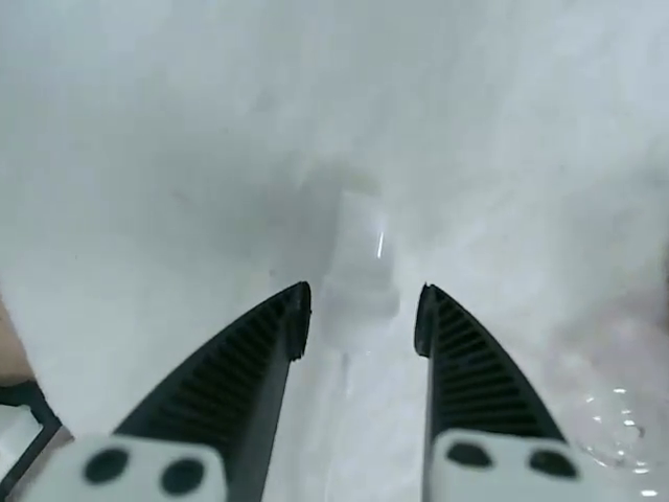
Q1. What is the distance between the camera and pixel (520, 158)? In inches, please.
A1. 6 in

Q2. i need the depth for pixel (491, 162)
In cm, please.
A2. 15 cm

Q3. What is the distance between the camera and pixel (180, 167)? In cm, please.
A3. 15 cm

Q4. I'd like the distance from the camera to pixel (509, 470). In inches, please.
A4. 3 in

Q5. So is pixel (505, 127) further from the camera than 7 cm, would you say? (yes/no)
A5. yes

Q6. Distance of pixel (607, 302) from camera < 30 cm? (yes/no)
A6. yes

